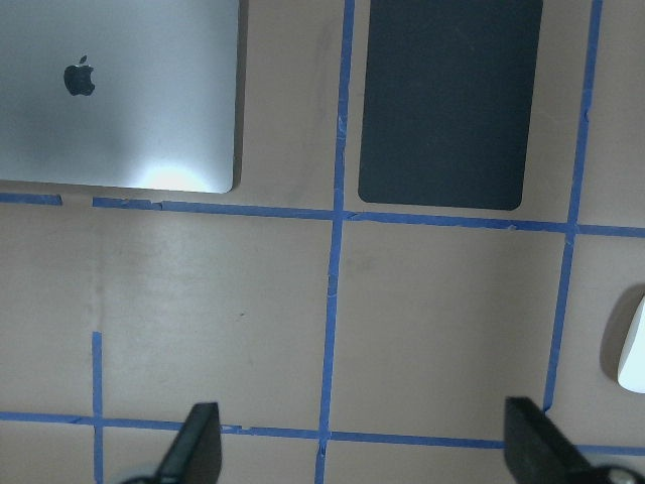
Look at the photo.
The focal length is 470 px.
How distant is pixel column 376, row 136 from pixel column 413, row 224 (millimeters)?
Approx. 96 millimeters

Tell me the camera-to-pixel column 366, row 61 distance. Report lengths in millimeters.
Approx. 457 millimeters

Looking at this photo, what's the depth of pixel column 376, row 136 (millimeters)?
Approx. 465 millimeters

